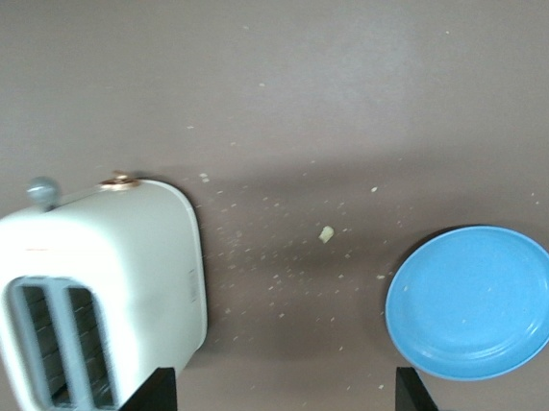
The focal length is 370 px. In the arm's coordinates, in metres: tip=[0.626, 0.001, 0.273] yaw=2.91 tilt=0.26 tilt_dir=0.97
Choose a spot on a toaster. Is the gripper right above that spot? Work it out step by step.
Toaster: at (107, 287)
Going straight down, the gripper lands at: (325, 208)
Offset right in the image ≈ -0.167 m
Offset up in the image ≈ -0.024 m
Image right, in the arm's axes = (cos(yaw), sin(yaw)) = (cos(2.91), sin(2.91)) = (-0.973, 0.230)
Image up, in the arm's axes = (-sin(yaw), cos(yaw)) = (-0.230, -0.973)
Move = offset right · image right + offset up · image up = -0.167 · (-0.973, 0.230) + (-0.024) · (-0.230, -0.973) = (0.168, -0.015) m
Goal = tip + move = (0.626, 0.001) + (0.168, -0.015) = (0.794, -0.014) m
Length of the move = √(0.168² + (-0.015)²) = 0.169 m
Lined up (within 0.02 m)? 0.169 ≥ 0.02, so no
